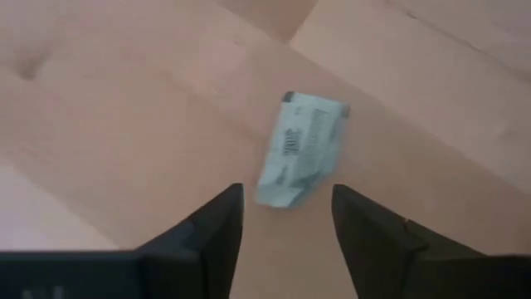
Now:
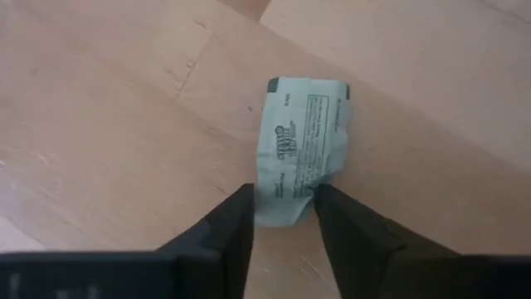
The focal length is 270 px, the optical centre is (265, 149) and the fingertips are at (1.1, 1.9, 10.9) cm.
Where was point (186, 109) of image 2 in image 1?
[222, 110]
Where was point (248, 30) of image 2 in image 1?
[277, 50]
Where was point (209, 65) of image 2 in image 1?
[242, 76]
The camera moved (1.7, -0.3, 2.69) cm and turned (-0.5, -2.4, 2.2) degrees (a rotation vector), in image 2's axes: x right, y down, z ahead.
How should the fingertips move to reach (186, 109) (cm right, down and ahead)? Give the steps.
Match in image 1: (222, 110)
Lens distortion: small
Corrected for the turn = (222, 110) rotated by (0.5, 2.4, -2.2) degrees = (232, 109)
Shift in x = 232 - 186 = 46 px
Pixels from centre = 232 - 265 = -33 px
Depth = (focal length · move right - pixels from centre · move ahead) / shift = (270 · 1.7 - (-33) · 2.69) / 46 = (459 - (-88.77)) / 46 = 547.77 / 46 = 11.9 cm
Right of the camera = (x - centre x) · depth / focal length = (186 - 265) · 11.9 / 270 = -3.5 cm
Down from the camera = (y - centre y) · depth / focal length = (109 - 149) · 11.9 / 270 = -1.8 cm
From the fingertips = (right, down, depth) - fingertips = (-3.5, -1.8, 11.9) - (1.1, 1.9, 10.9) = (-4.6, -3.7, 1.0) cm
Between the fingers? no
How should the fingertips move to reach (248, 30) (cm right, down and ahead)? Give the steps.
Match in image 1: (277, 50)
Lens distortion: small
Corrected for the turn = (277, 50) rotated by (0.5, 2.4, -2.2) degrees = (285, 46)
Shift in x = 285 - 248 = 37 px
Pixels from centre = 285 - 265 = 20 px
Depth = (focal length · move right - pixels from centre · move ahead) / shift = (270 · 1.7 - 20 · 2.69) / 37 = (459 - 53.8) / 37 = 405.2 / 37 = 11.0 cm
Right of the camera = (x - centre x) · depth / focal length = (248 - 265) · 11.0 / 270 = -0.7 cm
Down from the camera = (y - centre y) · depth / focal length = (30 - 149) · 11.0 / 270 = -4.8 cm
From the fingertips = (right, down, depth) - fingertips = (-0.7, -4.8, 11.0) - (1.1, 1.9, 10.9) = (-1.8, -6.7, 0.1) cm
Between the fingers? no
